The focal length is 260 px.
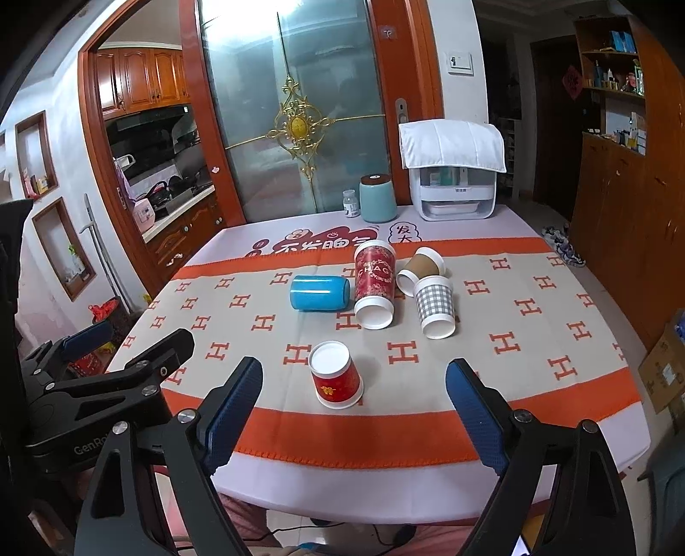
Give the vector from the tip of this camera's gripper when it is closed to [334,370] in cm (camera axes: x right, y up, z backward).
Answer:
(-2.5, -5.7, -18.2)

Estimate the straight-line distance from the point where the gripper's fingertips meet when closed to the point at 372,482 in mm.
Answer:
233

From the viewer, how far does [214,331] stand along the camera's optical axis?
1.669 feet

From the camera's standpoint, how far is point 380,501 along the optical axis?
23.9cm

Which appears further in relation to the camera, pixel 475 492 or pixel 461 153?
pixel 461 153

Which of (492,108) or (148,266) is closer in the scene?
(148,266)

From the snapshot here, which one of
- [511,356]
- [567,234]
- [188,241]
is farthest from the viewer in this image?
[567,234]

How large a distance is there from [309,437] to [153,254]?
163.8 cm

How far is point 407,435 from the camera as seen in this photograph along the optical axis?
0.302 meters

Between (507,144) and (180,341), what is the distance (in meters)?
3.556

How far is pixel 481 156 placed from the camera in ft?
1.936

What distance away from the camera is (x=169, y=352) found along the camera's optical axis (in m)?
0.116

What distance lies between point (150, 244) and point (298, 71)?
1.349 meters

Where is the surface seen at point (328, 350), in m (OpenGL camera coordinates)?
(-0.033, -0.073, -0.338)

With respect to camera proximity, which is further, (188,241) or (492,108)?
(492,108)

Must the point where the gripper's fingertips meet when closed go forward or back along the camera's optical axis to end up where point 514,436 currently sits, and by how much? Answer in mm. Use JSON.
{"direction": "back", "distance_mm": 60}

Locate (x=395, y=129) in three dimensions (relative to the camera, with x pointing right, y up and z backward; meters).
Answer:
(0.138, 0.550, -0.748)

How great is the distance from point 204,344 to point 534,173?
3.710 m

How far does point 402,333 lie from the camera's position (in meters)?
0.440

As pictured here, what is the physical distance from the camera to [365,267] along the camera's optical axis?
1.575 feet

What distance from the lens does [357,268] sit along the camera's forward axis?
505mm

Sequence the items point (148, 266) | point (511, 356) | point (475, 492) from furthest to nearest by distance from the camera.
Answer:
point (148, 266), point (511, 356), point (475, 492)

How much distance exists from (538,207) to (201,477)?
3553 mm

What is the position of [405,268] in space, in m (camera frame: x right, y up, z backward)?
(0.099, 0.049, -0.498)

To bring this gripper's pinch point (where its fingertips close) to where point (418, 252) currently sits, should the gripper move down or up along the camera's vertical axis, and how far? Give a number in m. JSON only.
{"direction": "up", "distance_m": 0.121}

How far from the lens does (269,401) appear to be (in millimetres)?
367
